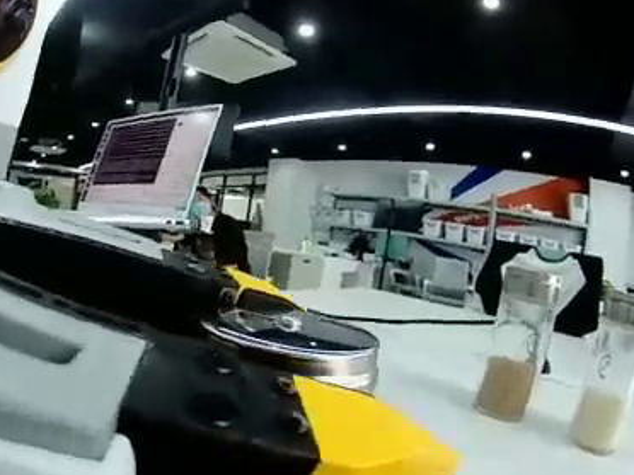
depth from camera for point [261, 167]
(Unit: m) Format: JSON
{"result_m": 5.71}

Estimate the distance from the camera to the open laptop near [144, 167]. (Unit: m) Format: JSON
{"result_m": 0.68}

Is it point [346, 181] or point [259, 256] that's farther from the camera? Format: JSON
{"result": "point [346, 181]"}

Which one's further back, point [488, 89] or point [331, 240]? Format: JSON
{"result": "point [331, 240]"}

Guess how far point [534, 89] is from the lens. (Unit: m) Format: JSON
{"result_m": 3.16}

